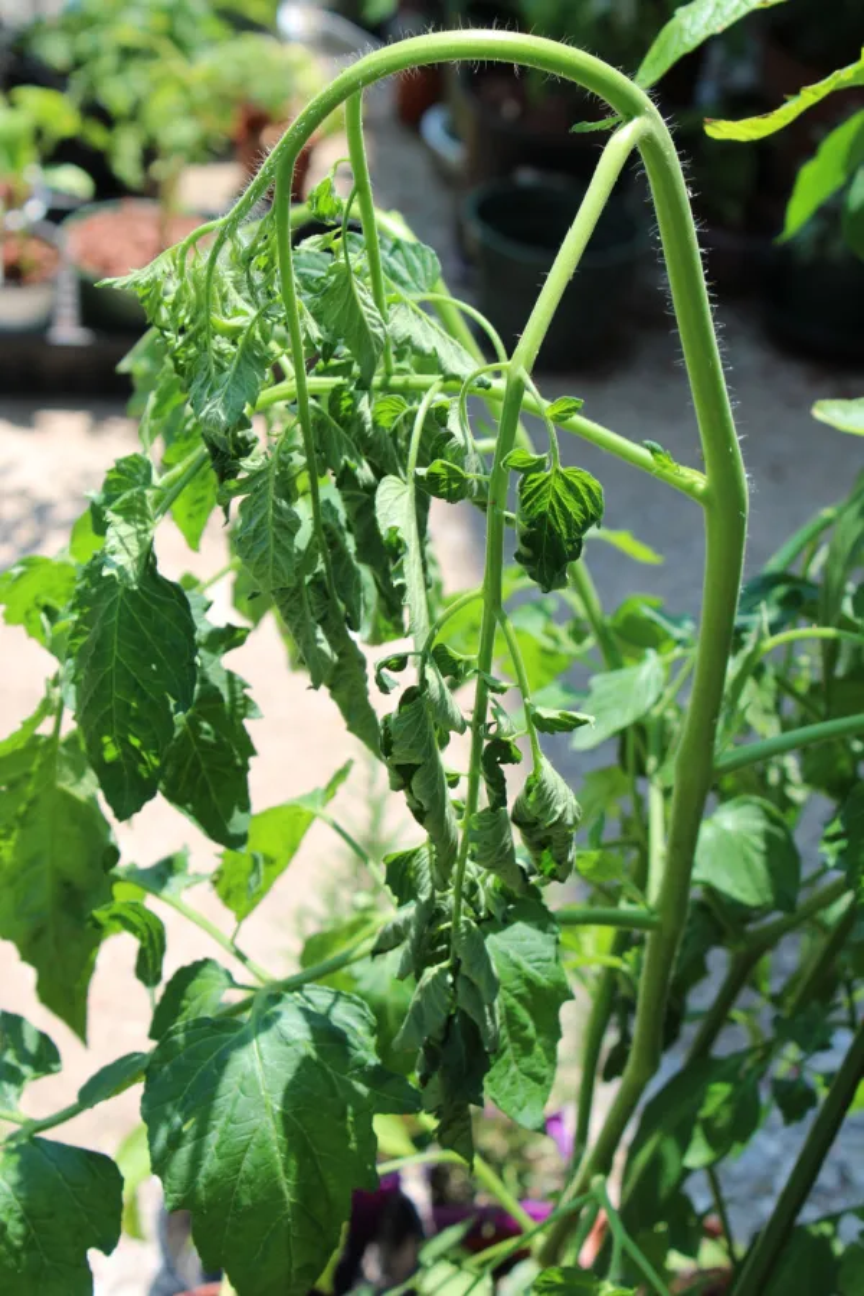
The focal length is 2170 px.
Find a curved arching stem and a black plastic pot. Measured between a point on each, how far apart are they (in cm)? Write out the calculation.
Curved arching stem: pixel (712, 445), depth ≈ 86.0 cm
Black plastic pot: pixel (529, 258), depth ≈ 296.7 cm
Offset in the image plane ≈ 45.3 cm
Depth offset = 296.7 − 86.0 = 210.7 cm
Total distance = √(offset in the image plane² + depth offset²) = √(45.3² + 210.7²) = 215.5 cm
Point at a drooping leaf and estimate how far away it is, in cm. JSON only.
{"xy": [131, 678], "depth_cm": 88.6}
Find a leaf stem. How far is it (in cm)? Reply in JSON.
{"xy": [366, 212], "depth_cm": 85.5}
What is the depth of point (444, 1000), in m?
0.894
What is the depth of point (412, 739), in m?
0.799
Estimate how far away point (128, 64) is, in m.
3.215
